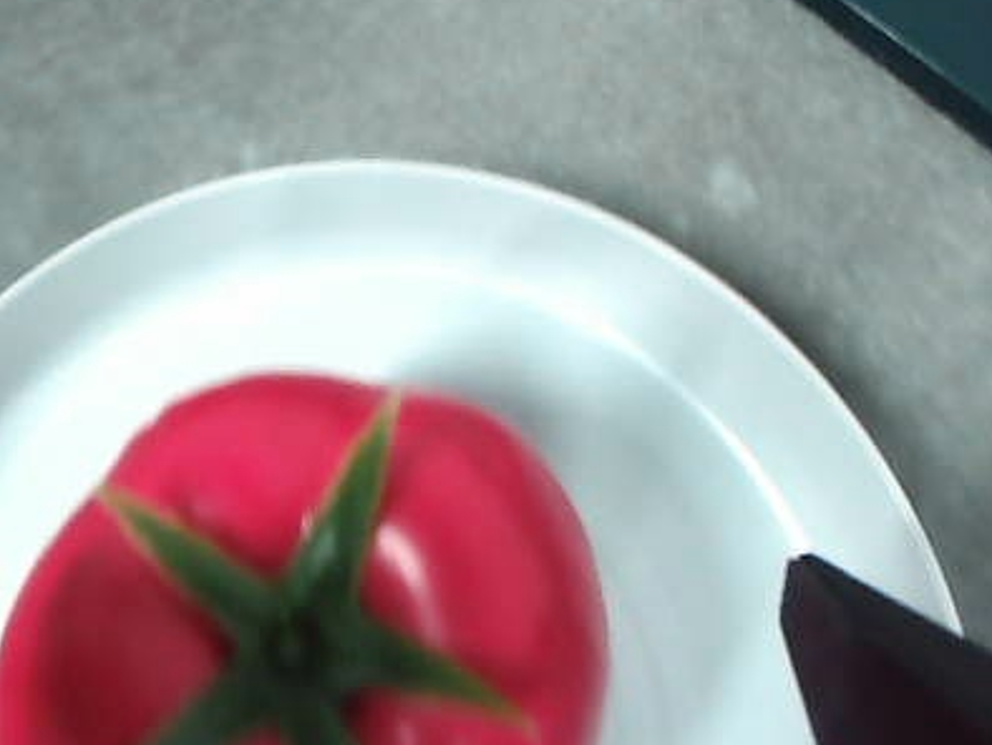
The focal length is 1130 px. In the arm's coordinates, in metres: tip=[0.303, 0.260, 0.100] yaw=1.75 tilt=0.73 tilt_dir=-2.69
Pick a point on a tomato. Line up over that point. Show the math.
Tomato: pixel (300, 668)
Where the gripper would land: (408, 603)
Gap right in the image: about -0.012 m
Gap up in the image: about -0.008 m
Image right, in the arm's axes = (cos(yaw), sin(yaw)) = (cos(1.75), sin(1.75)) = (-0.178, 0.984)
Image up, in the arm's axes = (-sin(yaw), cos(yaw)) = (-0.984, -0.178)
Move = gap right * image right + gap up * image up = -0.012 * (-0.178, 0.984) + (-0.008) * (-0.984, -0.178) = (0.010, -0.010) m
Goal = tip + move = (0.303, 0.260) + (0.010, -0.010) = (0.313, 0.250) m
Distance to move = sqrt(0.010^2 + (-0.010)^2) = 0.014 m
Lined up to begin with (within 0.02 m)? 0.014 < 0.02, so yes
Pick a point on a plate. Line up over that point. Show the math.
Plate: pixel (640, 373)
Where the gripper would land: (408, 603)
Gap right in the image: about 0.029 m
Gap up in the image: about 0.041 m
Image right, in the arm's axes = (cos(yaw), sin(yaw)) = (cos(1.75), sin(1.75)) = (-0.178, 0.984)
Image up, in the arm's axes = (-sin(yaw), cos(yaw)) = (-0.984, -0.178)
Move = gap right * image right + gap up * image up = 0.029 * (-0.178, 0.984) + 0.041 * (-0.984, -0.178) = (-0.046, 0.021) m
Goal = tip + move = (0.303, 0.260) + (-0.046, 0.021) = (0.257, 0.281) m
Distance to move = sqrt((-0.046)^2 + 0.021^2) = 0.051 m
Lined up to begin with (within 0.02 m)? 0.051 >= 0.02, so no
